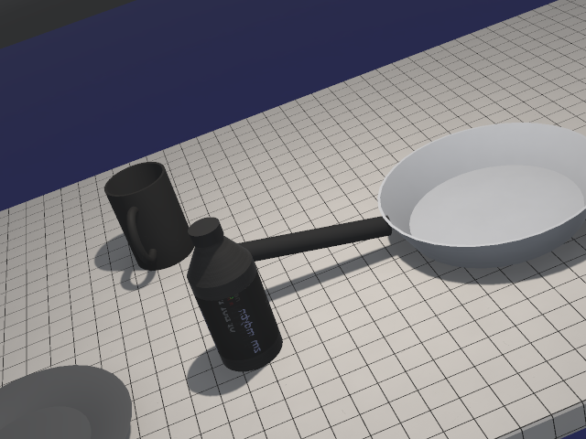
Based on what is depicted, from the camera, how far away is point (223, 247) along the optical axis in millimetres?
777

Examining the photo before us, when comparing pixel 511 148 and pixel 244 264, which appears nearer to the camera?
pixel 244 264

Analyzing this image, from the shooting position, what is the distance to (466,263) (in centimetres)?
85.8

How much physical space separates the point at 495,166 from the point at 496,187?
0.151ft

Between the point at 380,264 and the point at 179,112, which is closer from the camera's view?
the point at 380,264

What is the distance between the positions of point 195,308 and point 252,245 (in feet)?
0.367

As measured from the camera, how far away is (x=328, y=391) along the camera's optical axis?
0.773 m

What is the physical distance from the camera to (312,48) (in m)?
3.630

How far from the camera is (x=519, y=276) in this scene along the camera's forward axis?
834mm

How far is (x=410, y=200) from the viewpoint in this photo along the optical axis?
0.979 m

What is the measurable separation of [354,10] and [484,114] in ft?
9.407

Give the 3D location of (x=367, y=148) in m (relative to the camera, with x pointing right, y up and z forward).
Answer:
(0.099, 0.094, 1.135)

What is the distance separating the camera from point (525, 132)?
0.986 m

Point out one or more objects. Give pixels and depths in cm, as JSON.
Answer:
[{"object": "pan", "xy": [471, 198], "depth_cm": 96.2}]

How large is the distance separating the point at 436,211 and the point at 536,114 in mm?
232

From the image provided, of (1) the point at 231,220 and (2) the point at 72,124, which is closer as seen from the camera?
(1) the point at 231,220

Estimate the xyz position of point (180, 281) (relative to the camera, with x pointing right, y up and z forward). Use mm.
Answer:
(-129, -71, 991)

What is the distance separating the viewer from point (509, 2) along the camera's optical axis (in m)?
3.458
